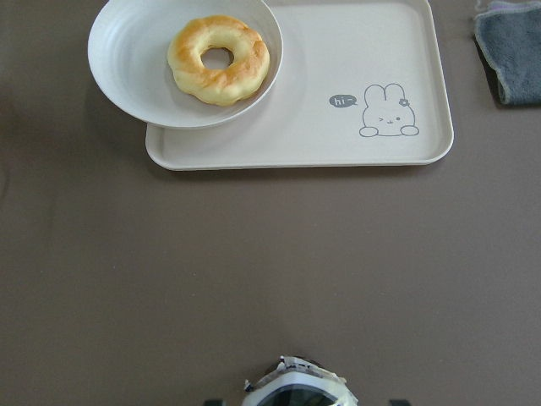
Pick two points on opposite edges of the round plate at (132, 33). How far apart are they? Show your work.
True size: about 19.0 cm
Opposite edges: (90, 64), (280, 64)
Size in the image = 280 - 90 = 190 px
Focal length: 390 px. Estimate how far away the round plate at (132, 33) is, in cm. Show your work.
Distance = focal length * true size / size in the image = 390 * 19.0 / 190 = 39.0 cm
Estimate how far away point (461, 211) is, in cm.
37.0
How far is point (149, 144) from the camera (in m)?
0.398
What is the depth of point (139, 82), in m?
0.412
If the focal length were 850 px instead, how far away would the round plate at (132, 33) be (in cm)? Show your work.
Distance = focal length * true size / size in the image = 850 * 19.0 / 190 = 85.0 cm
